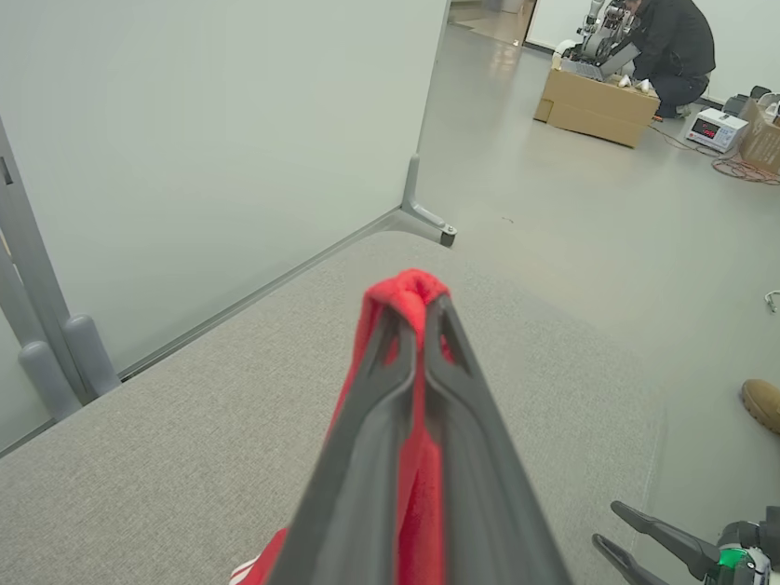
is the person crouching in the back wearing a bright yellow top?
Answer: no, their top is dark
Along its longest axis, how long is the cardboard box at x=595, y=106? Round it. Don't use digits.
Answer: sixty centimetres
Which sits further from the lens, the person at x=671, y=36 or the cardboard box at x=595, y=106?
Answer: the person
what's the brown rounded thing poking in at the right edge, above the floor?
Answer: looks like the toe of a shoe
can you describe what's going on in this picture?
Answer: a gripper is holding a red cloth over a grey fabric surface, with pale panels to the left and someone crouching by a cardboard box and some equipment in the background.
